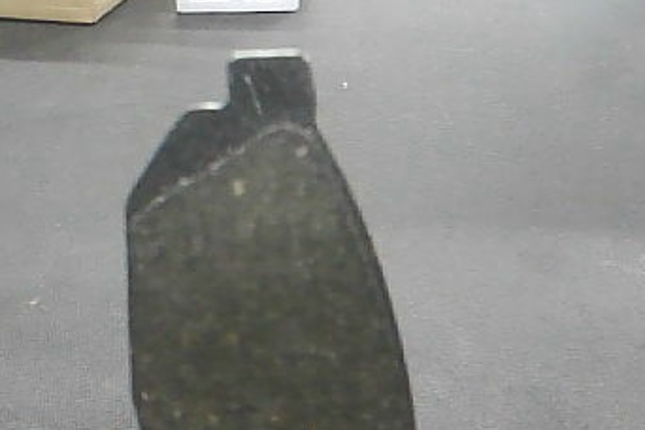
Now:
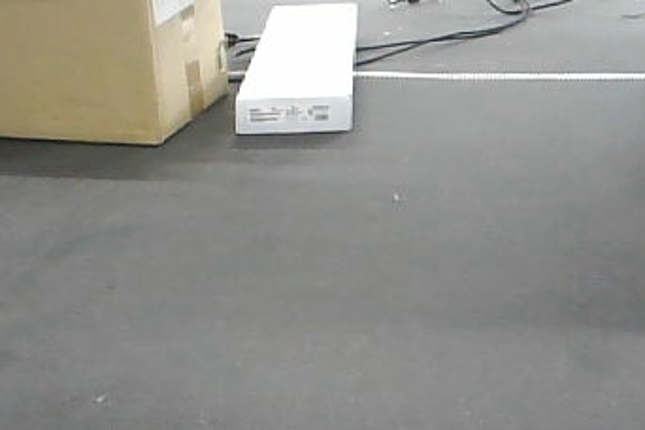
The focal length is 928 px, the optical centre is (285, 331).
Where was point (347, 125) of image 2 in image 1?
[294, 4]
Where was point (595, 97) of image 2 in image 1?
out of view
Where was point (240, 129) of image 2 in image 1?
[181, 7]
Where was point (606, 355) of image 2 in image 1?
[555, 255]
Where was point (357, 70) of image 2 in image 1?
out of view
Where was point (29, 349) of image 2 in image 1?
out of view
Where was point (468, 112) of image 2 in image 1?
out of view
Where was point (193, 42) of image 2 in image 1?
out of view
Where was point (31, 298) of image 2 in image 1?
out of view
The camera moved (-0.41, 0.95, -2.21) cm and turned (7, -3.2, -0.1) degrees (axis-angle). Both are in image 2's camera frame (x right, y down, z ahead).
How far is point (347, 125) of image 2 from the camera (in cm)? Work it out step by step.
In image 1: (294, 4)
Lens distortion: small
Corrected for the turn = (294, 4) rotated by (-7, 3.2, 0.1) degrees = (345, 126)
Parallax in x = 345 - 347 = -2 px, too small to triangulate
Depth by eye ≈ 112.9 cm
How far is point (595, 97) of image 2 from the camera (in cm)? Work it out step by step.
In image 1: out of view, so can't triangulate
Depth by eye ≈ 120.6 cm
